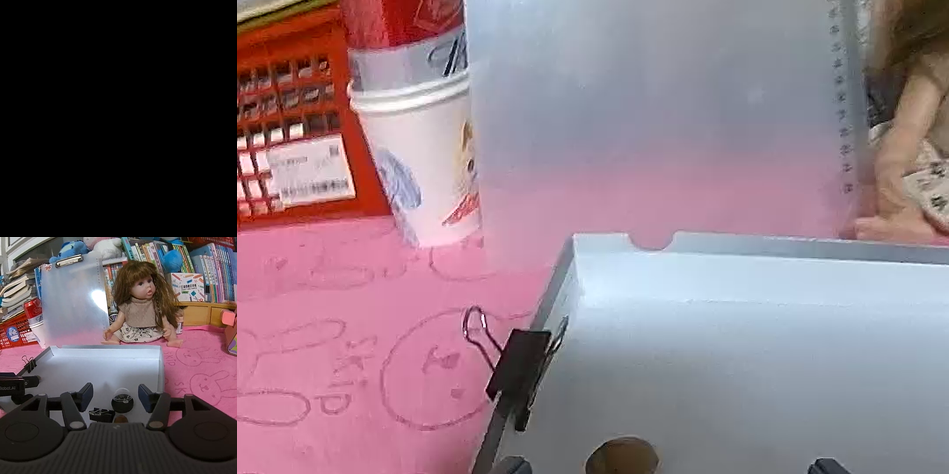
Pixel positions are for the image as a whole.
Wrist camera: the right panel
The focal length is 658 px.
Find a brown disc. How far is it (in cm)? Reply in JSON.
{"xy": [622, 464], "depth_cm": 21.3}
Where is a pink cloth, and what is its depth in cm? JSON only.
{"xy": [237, 391], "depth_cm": 25.8}
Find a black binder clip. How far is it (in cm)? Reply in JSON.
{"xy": [524, 364], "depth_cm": 22.4}
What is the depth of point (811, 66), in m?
0.358
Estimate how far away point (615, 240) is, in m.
0.297
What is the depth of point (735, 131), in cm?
36.4
